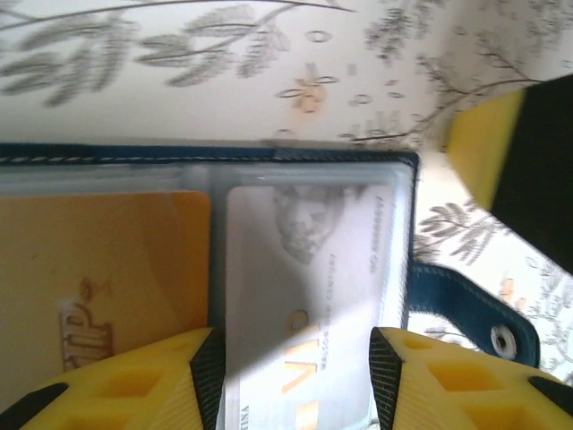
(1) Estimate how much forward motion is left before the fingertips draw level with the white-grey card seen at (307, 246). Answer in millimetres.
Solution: 17 mm
